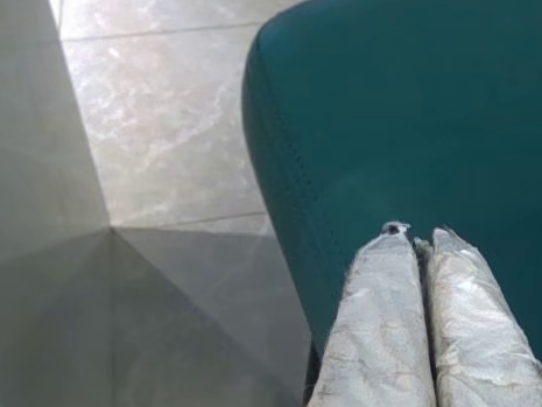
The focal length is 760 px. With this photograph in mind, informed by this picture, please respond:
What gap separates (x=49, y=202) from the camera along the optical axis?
2.534 feet

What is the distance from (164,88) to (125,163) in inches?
9.77

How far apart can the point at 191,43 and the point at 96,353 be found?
933 mm

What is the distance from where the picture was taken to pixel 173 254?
1198 millimetres

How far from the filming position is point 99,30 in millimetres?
1735

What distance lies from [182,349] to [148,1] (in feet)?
3.409

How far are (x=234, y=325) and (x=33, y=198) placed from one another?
0.447 metres

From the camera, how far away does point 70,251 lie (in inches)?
33.50

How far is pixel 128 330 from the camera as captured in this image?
1.081 meters

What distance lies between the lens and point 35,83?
80.8cm

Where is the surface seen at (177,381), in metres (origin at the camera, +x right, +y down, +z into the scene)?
(-0.123, 0.238, 1.008)

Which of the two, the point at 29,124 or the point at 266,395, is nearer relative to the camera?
the point at 29,124

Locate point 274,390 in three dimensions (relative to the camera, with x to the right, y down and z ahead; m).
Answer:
(0.005, 0.247, 0.991)

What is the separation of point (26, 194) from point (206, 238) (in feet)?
1.813

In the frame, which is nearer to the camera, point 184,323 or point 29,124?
point 29,124

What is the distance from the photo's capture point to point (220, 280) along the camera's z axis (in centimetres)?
114.9

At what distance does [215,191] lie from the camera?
1312mm

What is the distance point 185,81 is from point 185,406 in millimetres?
787

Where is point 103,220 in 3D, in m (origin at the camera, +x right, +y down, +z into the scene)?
(-0.243, 0.029, 1.151)

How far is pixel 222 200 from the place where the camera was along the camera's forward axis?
1295mm
